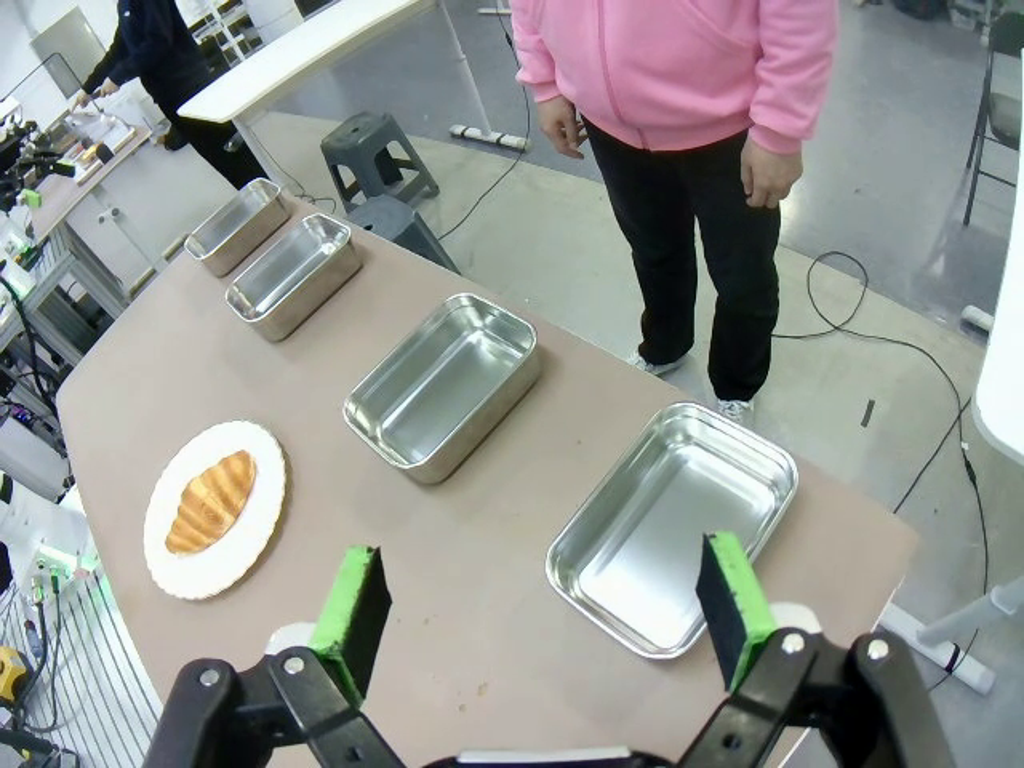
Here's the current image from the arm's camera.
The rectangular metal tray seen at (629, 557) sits 45.1 centimeters from the camera.
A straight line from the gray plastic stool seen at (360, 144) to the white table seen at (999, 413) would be 227.0 centimeters long.
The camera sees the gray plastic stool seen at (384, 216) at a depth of 162.9 centimeters.
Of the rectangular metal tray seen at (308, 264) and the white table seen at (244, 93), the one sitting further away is the white table.
